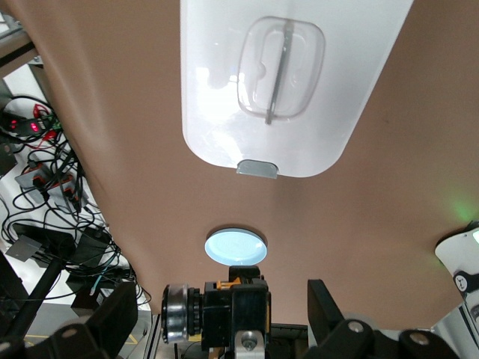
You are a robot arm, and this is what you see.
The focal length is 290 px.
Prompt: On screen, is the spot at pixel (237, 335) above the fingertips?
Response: No.

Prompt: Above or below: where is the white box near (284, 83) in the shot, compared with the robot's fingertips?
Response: Above.

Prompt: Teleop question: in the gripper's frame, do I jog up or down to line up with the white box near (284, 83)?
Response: Up.

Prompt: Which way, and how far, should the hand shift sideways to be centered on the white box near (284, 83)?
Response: 6.7 cm right.

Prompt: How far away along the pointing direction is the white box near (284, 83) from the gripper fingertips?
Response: 21.4 cm.

